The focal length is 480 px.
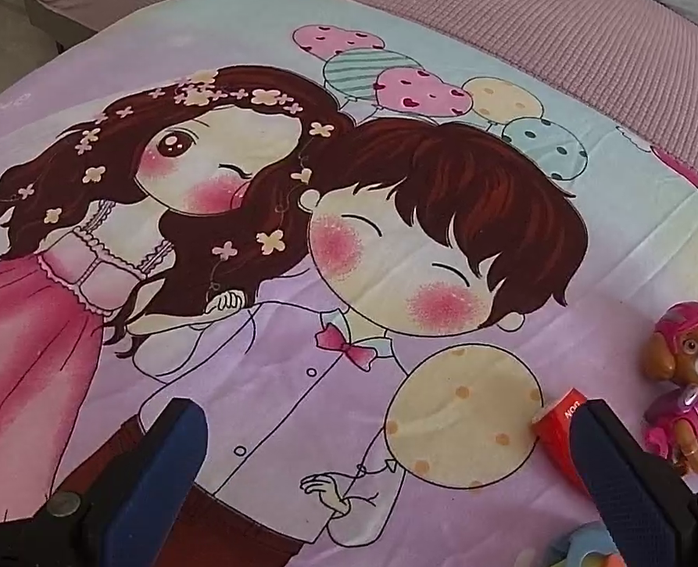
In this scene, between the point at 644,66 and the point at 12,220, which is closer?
the point at 12,220

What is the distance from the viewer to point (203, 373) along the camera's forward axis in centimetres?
18.4

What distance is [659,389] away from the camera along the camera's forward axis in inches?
7.38

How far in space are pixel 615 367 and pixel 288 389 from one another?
0.476ft

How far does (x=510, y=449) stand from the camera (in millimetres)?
175

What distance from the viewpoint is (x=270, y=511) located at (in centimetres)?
15.7

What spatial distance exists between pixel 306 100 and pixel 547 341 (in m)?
0.19

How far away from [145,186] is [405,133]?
5.72 inches

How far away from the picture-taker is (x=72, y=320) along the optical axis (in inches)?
7.39

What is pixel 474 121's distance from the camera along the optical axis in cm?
27.7

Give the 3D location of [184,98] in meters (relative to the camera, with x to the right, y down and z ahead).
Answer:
(-0.101, -0.111, 0.264)

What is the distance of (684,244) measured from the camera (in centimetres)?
23.9

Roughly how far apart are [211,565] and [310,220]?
0.15 meters

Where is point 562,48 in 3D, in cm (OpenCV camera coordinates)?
(19.7, -22.2, 38.0)

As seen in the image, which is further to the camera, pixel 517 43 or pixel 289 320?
pixel 517 43

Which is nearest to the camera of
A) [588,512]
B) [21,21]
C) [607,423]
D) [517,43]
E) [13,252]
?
[607,423]

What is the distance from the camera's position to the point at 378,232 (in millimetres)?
221

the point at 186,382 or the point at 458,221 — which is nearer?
the point at 186,382

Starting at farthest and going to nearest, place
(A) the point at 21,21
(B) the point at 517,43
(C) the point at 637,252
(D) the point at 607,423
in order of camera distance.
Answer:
(A) the point at 21,21 > (B) the point at 517,43 > (C) the point at 637,252 > (D) the point at 607,423

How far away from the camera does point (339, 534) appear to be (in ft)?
0.51

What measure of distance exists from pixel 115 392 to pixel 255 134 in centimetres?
15.1

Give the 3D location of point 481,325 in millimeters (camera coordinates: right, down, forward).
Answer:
(57, 19, 202)

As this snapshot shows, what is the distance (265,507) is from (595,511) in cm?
12.9
